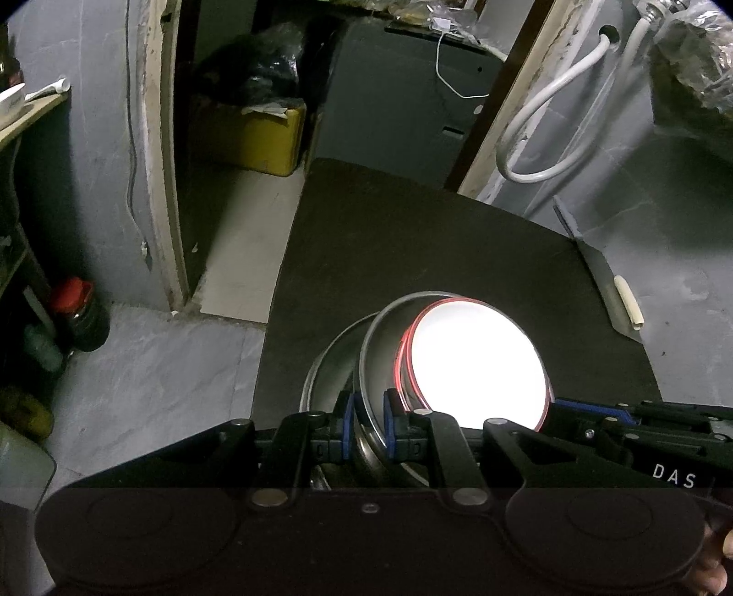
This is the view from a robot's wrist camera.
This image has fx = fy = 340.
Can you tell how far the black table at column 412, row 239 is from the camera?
About 32.8 cm
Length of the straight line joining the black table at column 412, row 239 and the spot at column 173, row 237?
About 72.4 cm
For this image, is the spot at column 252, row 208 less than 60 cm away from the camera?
No
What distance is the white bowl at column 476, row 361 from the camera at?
About 16.6 cm
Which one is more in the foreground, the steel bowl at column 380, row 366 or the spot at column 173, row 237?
The steel bowl at column 380, row 366
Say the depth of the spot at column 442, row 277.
About 30.9 cm
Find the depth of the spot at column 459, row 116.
About 85.9 cm
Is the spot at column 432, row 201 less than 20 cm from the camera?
No
